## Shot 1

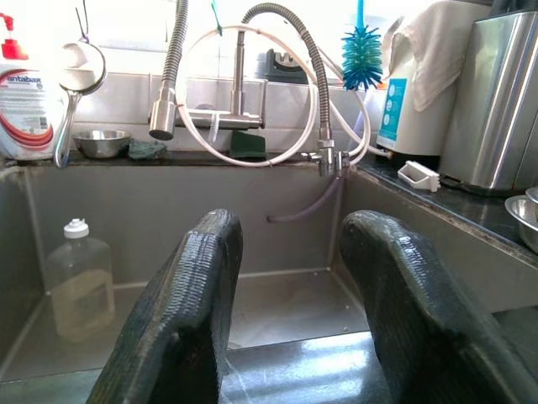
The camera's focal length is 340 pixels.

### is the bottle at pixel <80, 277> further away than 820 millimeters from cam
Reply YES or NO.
NO

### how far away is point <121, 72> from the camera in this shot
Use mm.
542 millimeters

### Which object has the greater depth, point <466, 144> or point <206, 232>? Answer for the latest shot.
point <466, 144>

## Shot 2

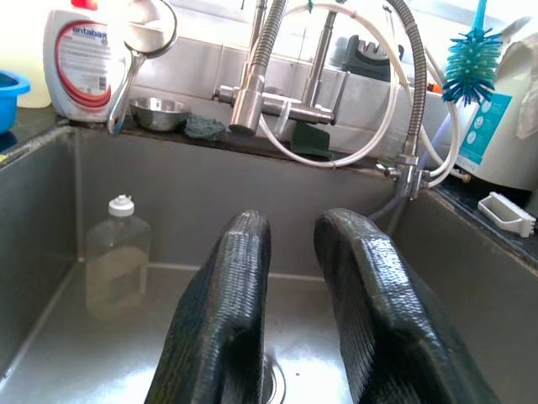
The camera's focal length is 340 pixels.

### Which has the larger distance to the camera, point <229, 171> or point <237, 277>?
point <229, 171>

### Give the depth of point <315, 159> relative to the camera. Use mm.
515 millimeters

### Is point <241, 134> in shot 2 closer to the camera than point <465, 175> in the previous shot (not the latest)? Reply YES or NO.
YES

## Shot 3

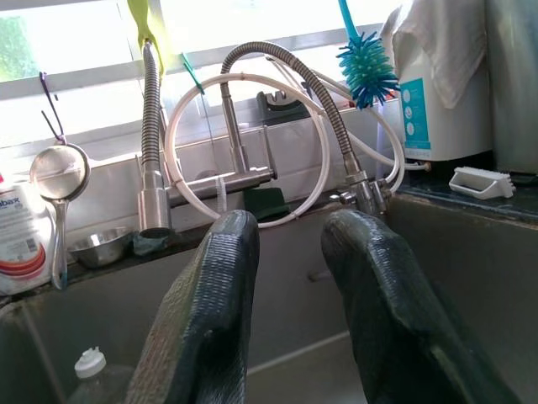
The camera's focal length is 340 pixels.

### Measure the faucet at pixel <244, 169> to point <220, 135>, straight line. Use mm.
70 millimeters

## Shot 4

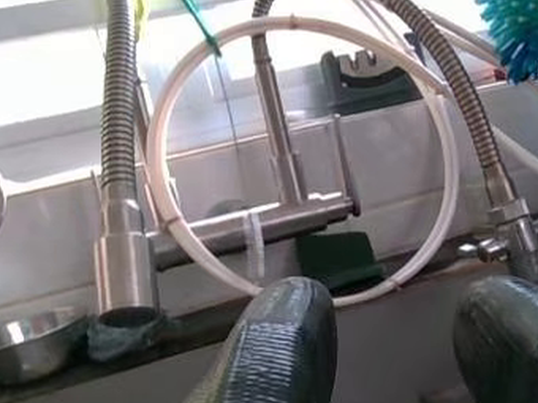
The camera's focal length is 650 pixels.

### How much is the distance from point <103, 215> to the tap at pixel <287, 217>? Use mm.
225 millimeters

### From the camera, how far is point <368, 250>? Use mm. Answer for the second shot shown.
70 millimeters

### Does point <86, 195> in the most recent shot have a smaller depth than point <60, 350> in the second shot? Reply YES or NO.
NO

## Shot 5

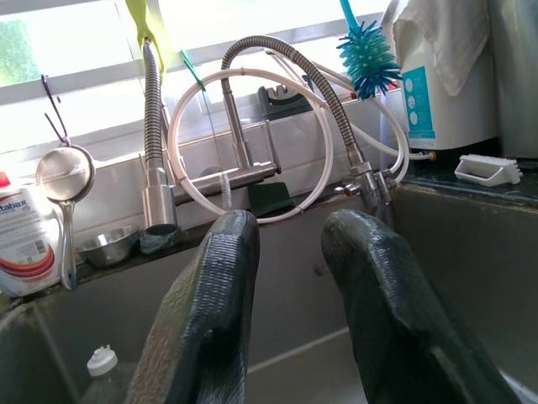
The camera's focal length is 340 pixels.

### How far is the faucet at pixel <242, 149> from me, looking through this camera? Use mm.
488 millimeters

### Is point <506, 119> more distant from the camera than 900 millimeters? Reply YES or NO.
NO

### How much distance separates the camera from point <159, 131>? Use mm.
287 millimeters

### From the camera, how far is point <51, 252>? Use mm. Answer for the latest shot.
428 millimeters

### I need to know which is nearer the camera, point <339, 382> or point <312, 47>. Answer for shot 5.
point <339, 382>

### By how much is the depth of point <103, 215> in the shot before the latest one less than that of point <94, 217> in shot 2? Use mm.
227 millimeters

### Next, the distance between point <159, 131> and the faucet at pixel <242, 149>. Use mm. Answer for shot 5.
209 millimeters

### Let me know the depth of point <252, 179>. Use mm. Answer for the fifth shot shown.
489 millimeters

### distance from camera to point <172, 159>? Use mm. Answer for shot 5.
461 millimeters

